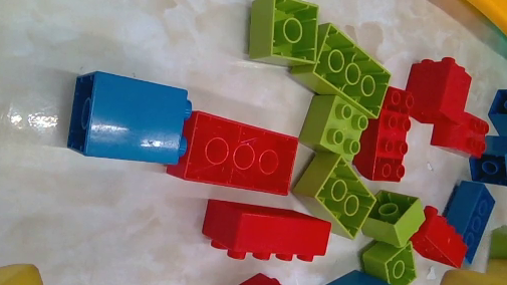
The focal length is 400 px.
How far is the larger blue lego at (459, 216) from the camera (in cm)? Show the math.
True size ~ 3.8 cm
Opposite edges: (445, 211), (485, 227)
Size in the image = sqrt((485 - 445)**2 + (227 - 211)**2) = 43 px
Distance = focal length * true size / size in the image = 400 * 3.8 / 43 = 35.3 cm
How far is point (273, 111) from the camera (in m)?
0.232
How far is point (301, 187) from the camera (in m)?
0.238
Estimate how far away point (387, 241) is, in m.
0.270
